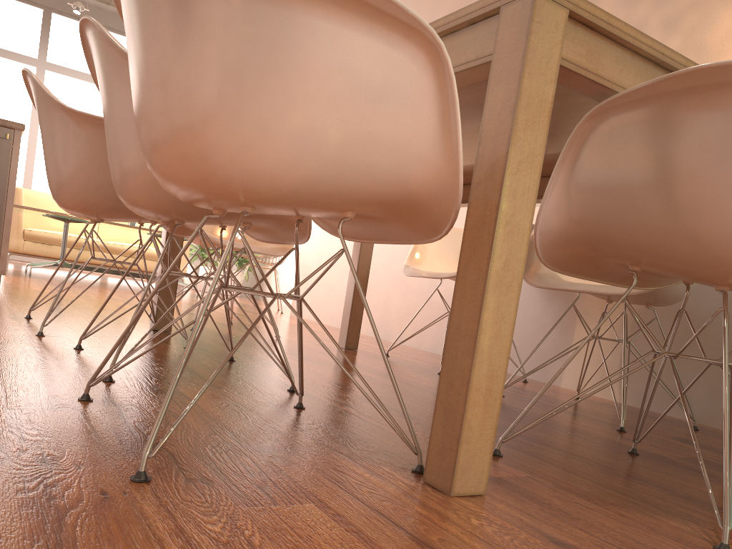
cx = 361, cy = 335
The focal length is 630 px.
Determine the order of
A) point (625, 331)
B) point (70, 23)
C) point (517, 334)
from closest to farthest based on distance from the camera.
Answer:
point (625, 331) < point (517, 334) < point (70, 23)

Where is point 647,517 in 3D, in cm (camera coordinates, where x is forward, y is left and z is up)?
(106, -48, -30)

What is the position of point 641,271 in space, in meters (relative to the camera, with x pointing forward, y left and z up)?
(1.38, -0.61, 0.14)

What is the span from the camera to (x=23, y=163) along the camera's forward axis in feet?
25.5

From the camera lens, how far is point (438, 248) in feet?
10.6

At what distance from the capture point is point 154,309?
8.88ft

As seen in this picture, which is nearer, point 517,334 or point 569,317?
point 569,317

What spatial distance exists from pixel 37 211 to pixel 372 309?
2994 millimetres

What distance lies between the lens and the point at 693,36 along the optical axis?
2584 millimetres

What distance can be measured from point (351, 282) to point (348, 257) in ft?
6.81

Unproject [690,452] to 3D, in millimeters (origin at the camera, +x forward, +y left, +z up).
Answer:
(1758, -918, -324)

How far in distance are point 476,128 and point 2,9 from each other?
26.3 feet

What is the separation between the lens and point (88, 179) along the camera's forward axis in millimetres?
2075

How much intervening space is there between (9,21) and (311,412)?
27.0 feet

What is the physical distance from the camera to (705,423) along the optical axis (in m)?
2.39

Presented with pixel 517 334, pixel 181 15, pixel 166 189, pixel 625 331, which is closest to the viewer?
pixel 181 15

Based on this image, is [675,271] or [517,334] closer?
[675,271]

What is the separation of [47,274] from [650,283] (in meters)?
5.92

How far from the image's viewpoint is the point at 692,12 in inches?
102

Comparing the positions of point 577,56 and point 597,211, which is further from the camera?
point 597,211

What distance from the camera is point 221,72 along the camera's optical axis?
0.89 meters

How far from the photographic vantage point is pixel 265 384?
177cm

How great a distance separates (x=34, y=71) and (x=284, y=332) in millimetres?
6296
